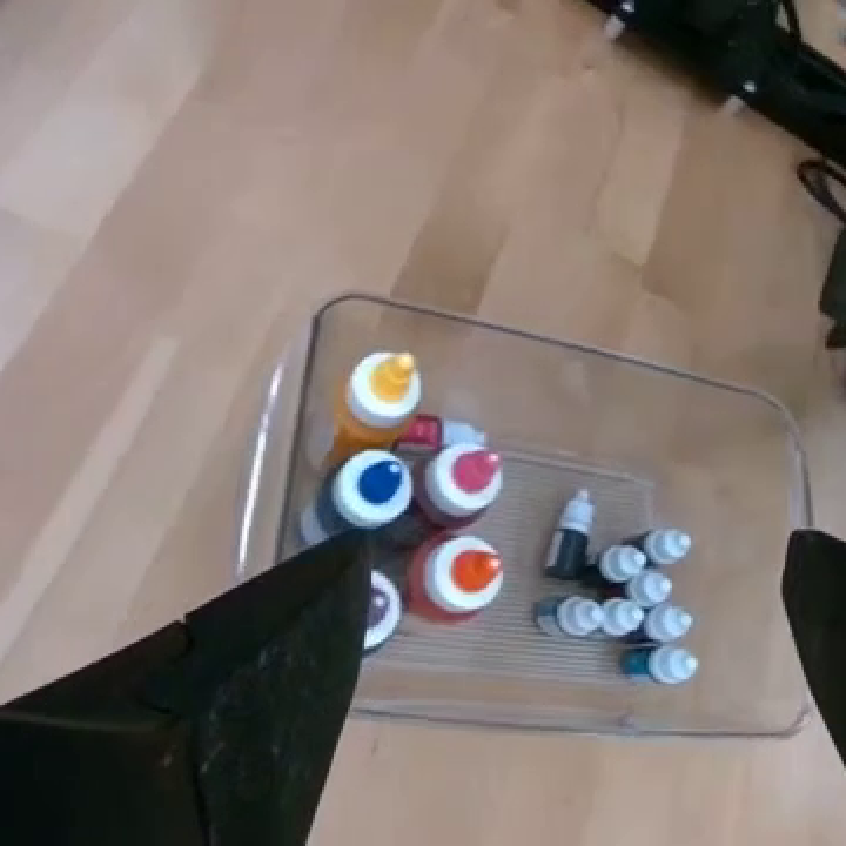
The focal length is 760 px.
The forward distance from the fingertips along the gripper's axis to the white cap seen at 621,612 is 23 centimetres.
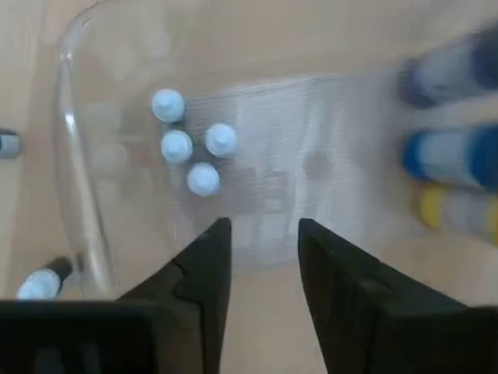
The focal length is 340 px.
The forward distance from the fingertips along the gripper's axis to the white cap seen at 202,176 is 8 centimetres.
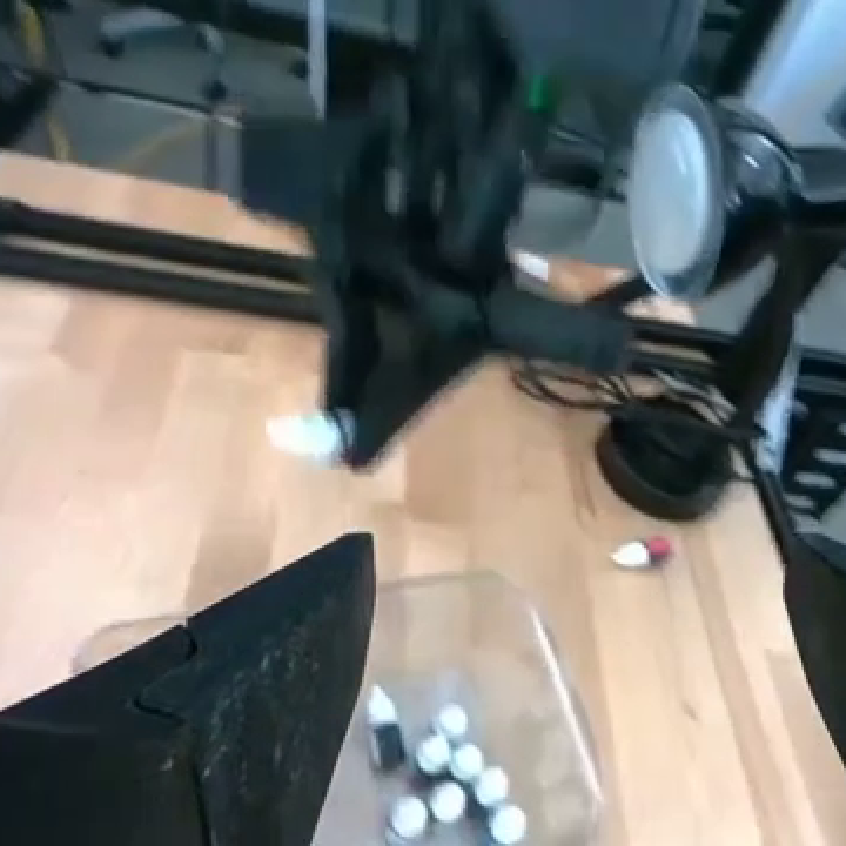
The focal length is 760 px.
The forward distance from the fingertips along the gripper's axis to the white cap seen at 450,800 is 23 centimetres.
